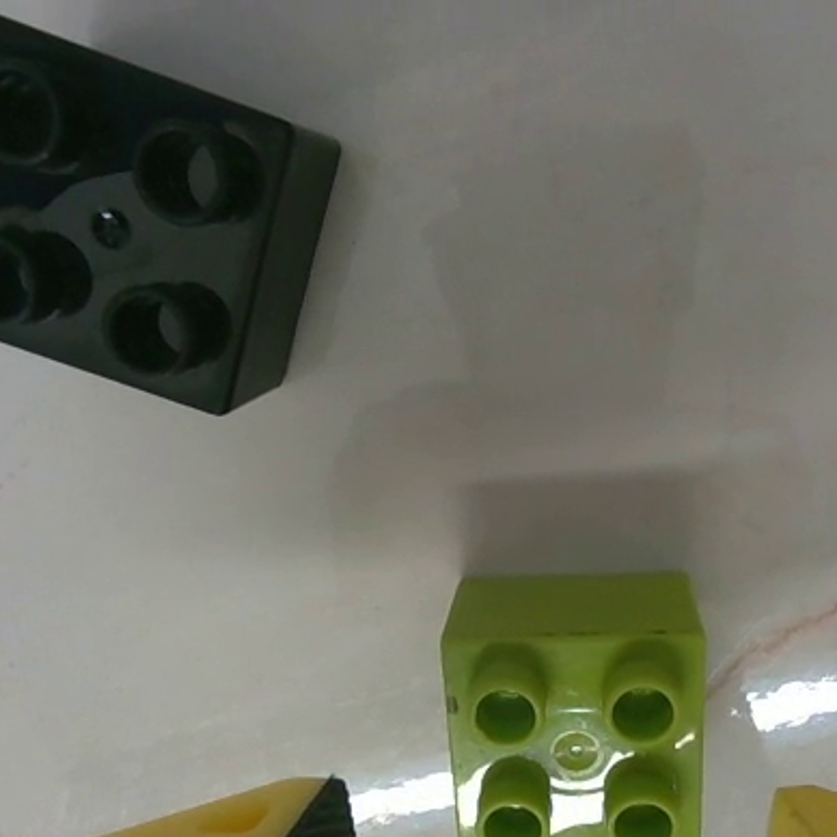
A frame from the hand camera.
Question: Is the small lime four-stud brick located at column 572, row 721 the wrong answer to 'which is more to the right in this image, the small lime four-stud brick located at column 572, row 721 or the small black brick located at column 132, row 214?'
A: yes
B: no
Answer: B

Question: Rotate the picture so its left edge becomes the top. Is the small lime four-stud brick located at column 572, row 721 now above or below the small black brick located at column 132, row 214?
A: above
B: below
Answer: B

